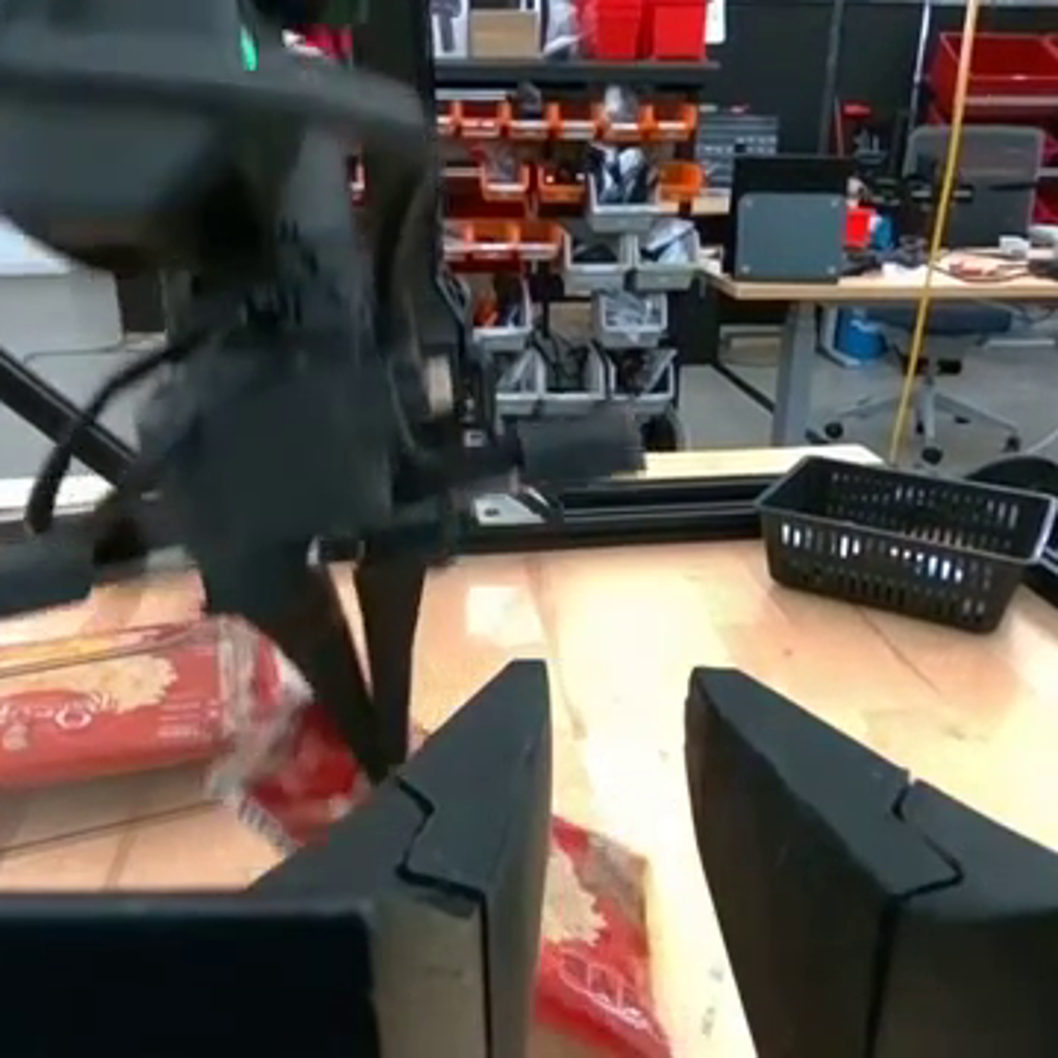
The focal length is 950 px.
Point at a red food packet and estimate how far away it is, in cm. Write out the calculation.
Position in the image: (186, 695)
Opposite edges: (31, 645), (45, 782)
Apparent size = sqrt((45 - 31)^2 + (782 - 645)^2) = 138 px
True size: about 5.5 cm
Distance from the camera = focal length * true size / apparent size = 950 * 5.5 / 138 = 37.9 cm
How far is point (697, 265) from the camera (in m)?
2.148
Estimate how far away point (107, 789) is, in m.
0.390
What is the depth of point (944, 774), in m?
0.414
